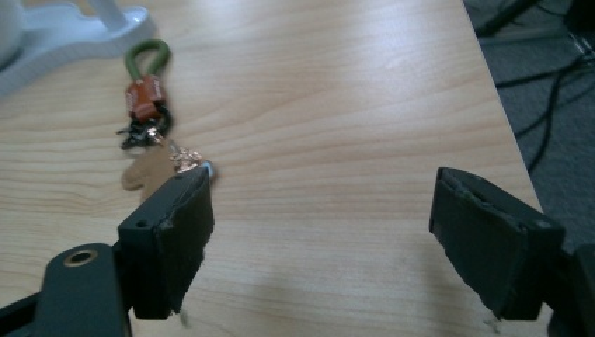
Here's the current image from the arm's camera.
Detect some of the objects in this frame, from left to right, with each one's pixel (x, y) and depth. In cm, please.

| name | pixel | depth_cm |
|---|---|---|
| white plastic stand | [55, 34] | 29.4 |
| green cord keychain | [145, 97] | 19.4 |
| black cable | [529, 79] | 103.2 |

